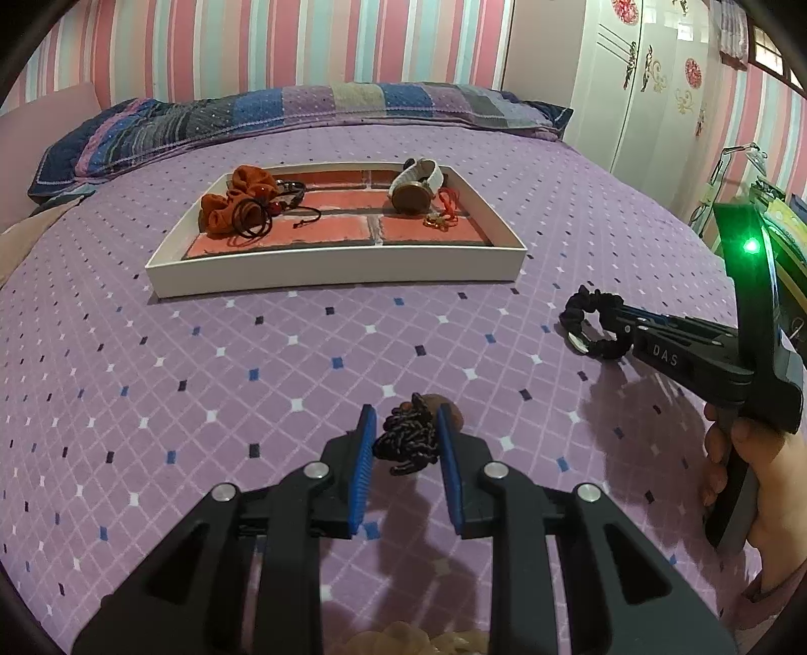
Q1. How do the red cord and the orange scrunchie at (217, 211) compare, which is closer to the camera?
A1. Looks like the orange scrunchie.

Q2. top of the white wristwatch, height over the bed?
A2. It reaches 2 in.

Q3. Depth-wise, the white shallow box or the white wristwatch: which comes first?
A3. The white shallow box is closest.

